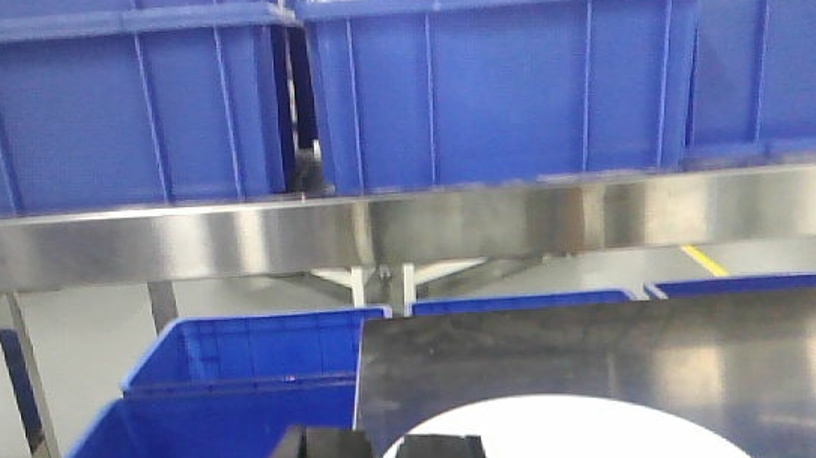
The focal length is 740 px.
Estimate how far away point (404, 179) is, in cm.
67.1
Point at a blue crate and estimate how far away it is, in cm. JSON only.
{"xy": [462, 87], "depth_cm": 64.5}
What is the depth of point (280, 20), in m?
0.638
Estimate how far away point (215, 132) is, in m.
0.647
